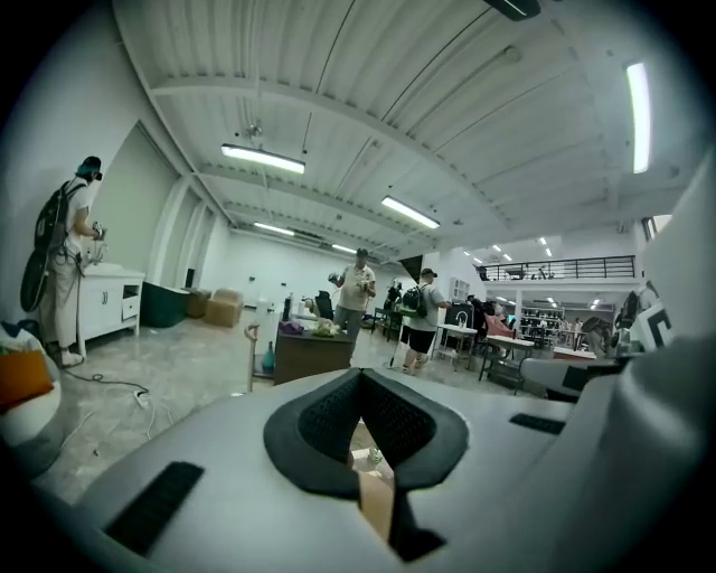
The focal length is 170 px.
Operator: Where along the depth axis is the dark table @ (310, 353), counting from the camera? [feet]
Don't guess: give missing if it isn't shown.
Robot: 3.2
